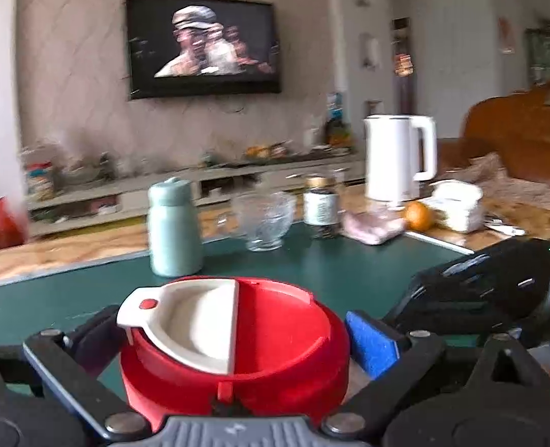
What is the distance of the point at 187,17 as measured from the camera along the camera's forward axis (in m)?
2.376

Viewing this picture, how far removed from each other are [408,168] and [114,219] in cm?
178.3

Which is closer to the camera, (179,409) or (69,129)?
(179,409)

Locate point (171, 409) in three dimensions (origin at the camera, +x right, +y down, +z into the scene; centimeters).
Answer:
(-2.9, 5.5, 9.9)

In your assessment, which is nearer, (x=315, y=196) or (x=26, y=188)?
(x=315, y=196)

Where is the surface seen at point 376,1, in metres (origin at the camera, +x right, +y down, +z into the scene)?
(1.160, -2.394, 3.501)

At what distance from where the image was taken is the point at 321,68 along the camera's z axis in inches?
130.21

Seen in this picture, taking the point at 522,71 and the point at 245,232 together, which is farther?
the point at 522,71

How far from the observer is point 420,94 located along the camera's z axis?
177.62 inches

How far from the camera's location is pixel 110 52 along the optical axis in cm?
221.6

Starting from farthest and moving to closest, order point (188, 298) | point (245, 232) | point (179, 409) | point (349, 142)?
1. point (349, 142)
2. point (245, 232)
3. point (188, 298)
4. point (179, 409)

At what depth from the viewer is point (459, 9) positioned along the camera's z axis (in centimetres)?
372.9

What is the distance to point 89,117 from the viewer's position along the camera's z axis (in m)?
2.250

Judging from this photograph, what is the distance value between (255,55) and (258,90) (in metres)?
0.287

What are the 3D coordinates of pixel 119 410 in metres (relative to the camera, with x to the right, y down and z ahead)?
(-0.031, 0.038, 0.065)

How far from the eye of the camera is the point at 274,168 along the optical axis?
2784mm

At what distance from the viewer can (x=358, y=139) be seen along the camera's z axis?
147.06 inches

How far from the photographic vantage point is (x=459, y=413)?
6.3cm

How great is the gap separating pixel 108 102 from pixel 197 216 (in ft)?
7.018

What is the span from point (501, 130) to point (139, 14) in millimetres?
2529

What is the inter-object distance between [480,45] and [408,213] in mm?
4168

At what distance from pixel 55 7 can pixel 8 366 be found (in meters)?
2.728

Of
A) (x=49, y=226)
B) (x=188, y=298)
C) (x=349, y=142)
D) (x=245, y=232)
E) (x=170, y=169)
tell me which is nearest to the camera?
(x=188, y=298)
